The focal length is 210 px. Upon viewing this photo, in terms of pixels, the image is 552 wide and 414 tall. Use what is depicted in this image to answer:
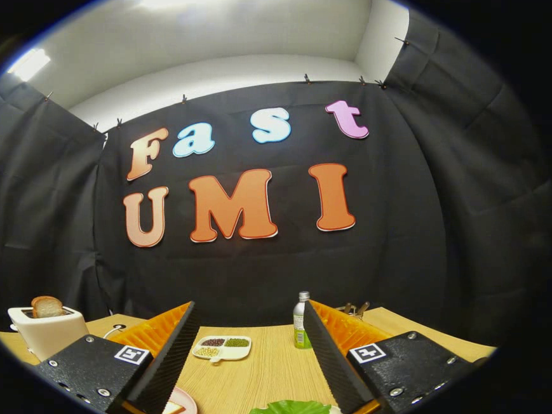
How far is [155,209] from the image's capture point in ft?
2.944

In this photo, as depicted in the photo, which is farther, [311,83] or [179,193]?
[311,83]

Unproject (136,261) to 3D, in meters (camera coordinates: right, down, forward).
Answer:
(-0.695, 0.306, 0.842)

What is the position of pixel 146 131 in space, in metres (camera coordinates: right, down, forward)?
(-0.839, -0.602, 1.109)

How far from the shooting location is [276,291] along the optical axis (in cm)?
75.9

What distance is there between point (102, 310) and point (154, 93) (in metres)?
1.846

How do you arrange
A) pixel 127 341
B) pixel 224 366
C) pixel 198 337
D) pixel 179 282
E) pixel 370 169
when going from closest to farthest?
pixel 127 341 < pixel 224 366 < pixel 198 337 < pixel 179 282 < pixel 370 169

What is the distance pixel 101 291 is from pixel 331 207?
1313 mm

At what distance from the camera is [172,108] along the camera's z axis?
1.153m

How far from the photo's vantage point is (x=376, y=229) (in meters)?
0.810

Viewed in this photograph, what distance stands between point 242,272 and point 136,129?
1301 millimetres

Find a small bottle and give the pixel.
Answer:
(299,330)

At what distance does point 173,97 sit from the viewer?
1224 millimetres

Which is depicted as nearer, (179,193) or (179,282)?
(179,282)

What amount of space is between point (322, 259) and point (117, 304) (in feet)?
3.626

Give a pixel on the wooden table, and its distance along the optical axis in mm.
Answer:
(279, 369), 328 mm

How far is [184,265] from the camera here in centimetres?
81.0

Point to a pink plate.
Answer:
(190, 411)

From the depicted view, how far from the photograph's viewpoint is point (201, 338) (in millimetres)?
502

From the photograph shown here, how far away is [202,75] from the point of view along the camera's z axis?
4.125 feet
